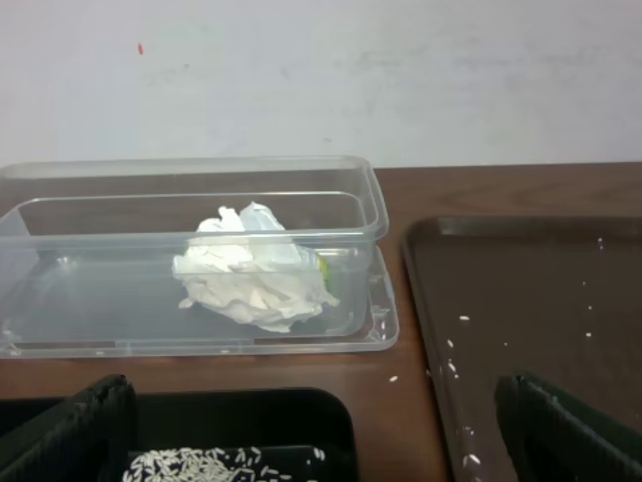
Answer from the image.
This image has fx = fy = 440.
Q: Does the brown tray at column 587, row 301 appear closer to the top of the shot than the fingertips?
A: yes
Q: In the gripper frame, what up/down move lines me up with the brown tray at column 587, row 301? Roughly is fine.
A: down 13 cm
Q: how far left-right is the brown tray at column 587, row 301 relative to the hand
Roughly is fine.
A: right 23 cm
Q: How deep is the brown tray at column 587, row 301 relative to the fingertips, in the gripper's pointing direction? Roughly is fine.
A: 23 cm
